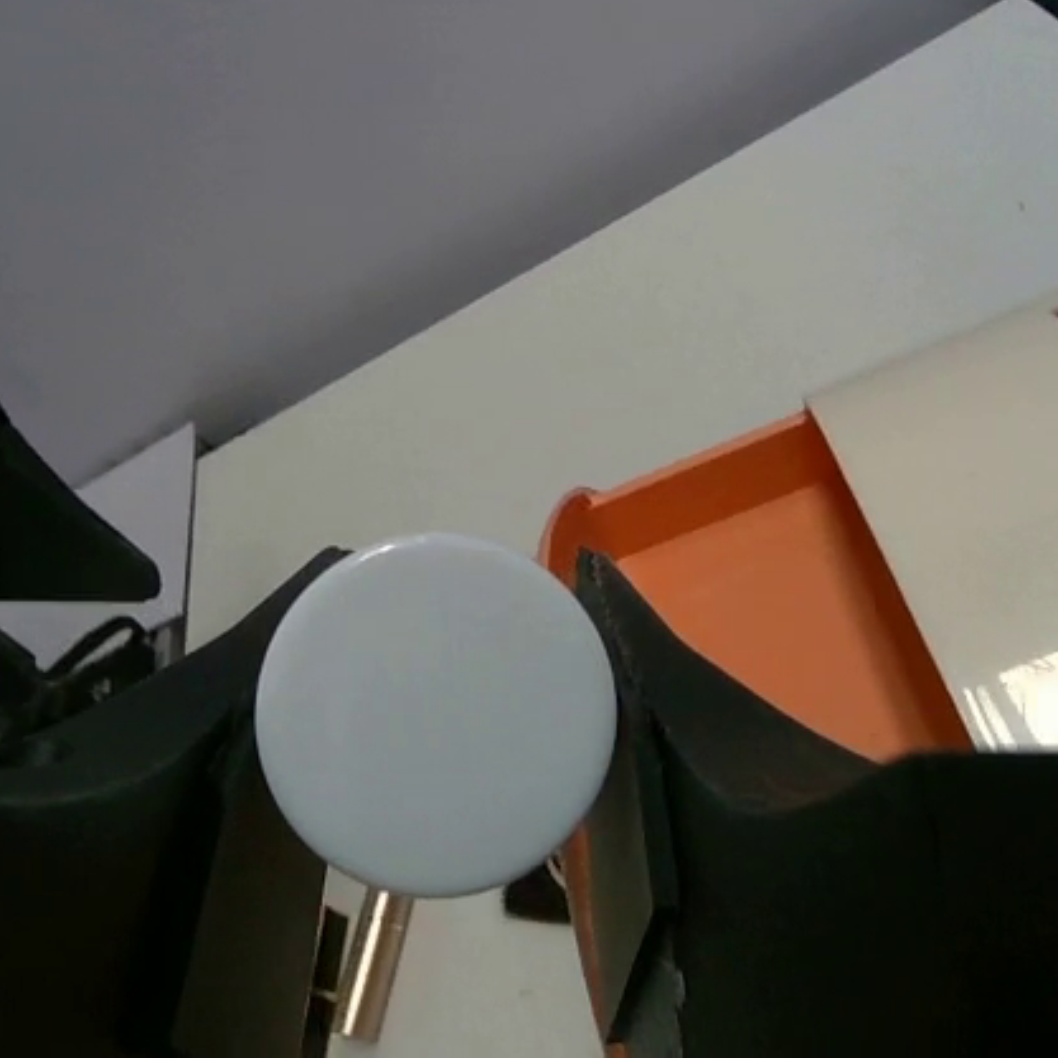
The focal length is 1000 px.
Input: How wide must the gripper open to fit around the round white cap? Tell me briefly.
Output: Side to side, the width of the round white cap is about 1.2 inches.
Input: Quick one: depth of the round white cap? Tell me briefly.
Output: The round white cap is at a depth of 3.3 inches.
